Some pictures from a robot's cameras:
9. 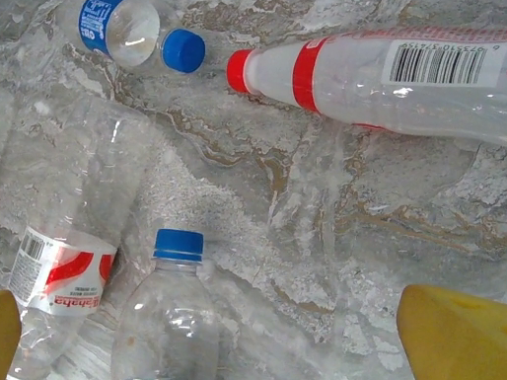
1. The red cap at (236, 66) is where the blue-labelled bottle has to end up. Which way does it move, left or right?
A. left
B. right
B
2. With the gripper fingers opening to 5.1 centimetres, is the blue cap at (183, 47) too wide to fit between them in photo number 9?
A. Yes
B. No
B
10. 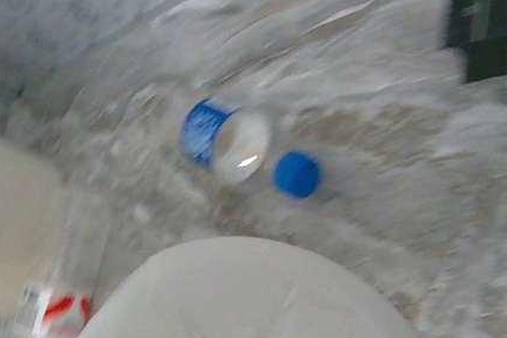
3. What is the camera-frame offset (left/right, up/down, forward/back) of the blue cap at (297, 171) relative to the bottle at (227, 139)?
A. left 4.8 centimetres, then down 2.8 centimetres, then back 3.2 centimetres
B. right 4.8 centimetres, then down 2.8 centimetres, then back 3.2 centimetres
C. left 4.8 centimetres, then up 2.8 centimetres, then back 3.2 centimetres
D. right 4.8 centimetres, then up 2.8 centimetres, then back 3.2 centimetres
B
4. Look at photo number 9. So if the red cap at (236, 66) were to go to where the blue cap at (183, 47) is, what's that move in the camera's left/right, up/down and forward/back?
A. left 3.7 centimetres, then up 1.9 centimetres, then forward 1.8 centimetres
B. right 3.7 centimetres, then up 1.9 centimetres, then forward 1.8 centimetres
A
